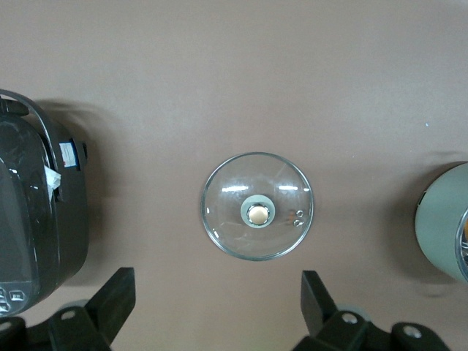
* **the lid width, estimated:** 9.5 in
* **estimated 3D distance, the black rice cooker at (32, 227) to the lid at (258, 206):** 15.3 in
